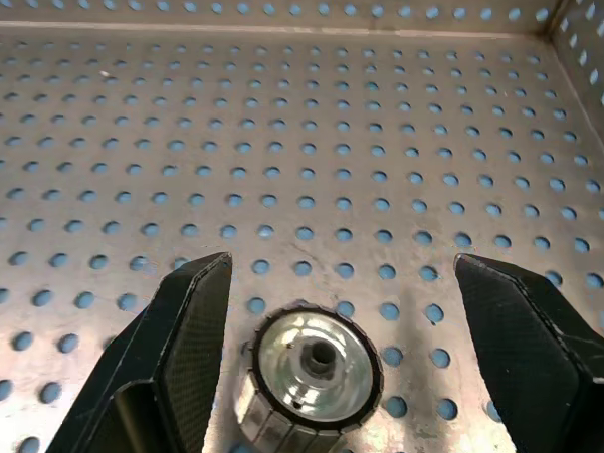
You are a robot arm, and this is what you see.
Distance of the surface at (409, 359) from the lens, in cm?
Approximately 13 cm.
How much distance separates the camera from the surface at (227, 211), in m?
Approximately 0.16 m.
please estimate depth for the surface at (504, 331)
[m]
Approximately 0.08 m.
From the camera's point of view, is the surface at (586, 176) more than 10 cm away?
Yes.
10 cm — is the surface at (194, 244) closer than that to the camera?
No.
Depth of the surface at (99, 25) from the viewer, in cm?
Approximately 24 cm.
